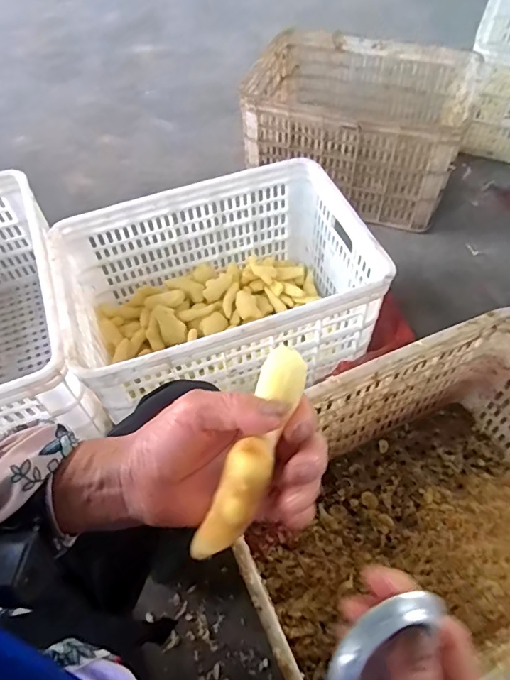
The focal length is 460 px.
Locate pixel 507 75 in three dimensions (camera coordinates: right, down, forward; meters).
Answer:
(0.634, -0.664, 1.152)

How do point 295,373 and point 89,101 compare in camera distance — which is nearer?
point 295,373

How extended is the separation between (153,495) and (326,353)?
60.7 cm

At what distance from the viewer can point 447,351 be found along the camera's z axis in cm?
68.6

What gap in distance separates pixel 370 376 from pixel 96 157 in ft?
3.78

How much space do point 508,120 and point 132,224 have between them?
1.05m

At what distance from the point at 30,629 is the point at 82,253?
676 millimetres

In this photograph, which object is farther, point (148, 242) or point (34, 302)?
point (34, 302)

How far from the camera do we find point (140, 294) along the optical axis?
3.286 feet

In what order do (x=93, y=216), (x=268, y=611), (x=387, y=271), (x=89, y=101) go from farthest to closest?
(x=89, y=101), (x=93, y=216), (x=387, y=271), (x=268, y=611)

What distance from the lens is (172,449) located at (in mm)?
260

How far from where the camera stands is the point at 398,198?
1113 mm

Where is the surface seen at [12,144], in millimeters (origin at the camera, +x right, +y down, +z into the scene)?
(-716, -577, 1354)

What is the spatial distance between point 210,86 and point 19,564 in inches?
66.23

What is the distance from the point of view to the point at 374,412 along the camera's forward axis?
75.9 cm

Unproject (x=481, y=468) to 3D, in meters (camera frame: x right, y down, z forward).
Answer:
(0.397, 0.225, 0.805)

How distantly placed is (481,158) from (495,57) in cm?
26.9

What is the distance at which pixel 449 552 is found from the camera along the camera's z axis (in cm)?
70.8

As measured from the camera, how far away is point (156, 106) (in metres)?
1.52

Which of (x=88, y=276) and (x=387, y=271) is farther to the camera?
(x=88, y=276)

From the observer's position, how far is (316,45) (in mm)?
1225

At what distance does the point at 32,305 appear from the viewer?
106.4 centimetres

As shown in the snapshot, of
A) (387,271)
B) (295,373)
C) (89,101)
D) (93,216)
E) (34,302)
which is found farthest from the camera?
(89,101)
